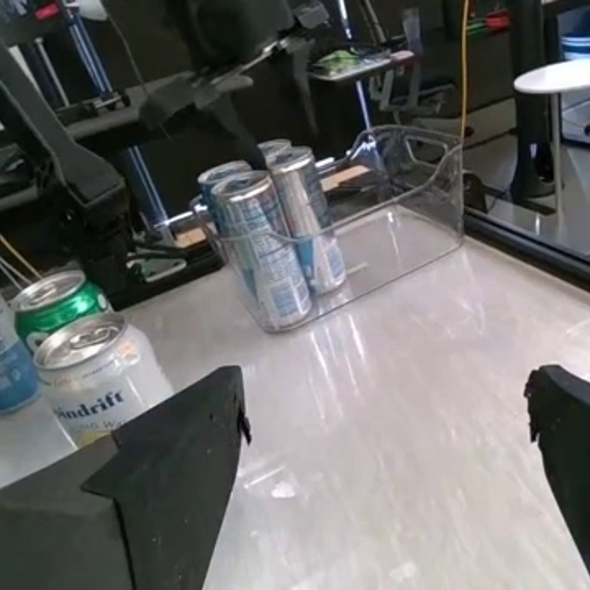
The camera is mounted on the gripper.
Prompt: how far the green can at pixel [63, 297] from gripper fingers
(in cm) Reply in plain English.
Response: About 33.8 centimetres straight-line.

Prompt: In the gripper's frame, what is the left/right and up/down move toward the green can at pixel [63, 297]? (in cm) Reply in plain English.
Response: Move 20.9 centimetres to the left and 7.6 centimetres down.

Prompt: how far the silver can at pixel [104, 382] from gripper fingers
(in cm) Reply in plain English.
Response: About 23.4 centimetres straight-line.

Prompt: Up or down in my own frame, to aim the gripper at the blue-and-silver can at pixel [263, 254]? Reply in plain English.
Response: The gripper should go down.

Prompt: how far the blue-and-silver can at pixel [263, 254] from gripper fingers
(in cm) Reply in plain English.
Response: About 36.2 centimetres straight-line.

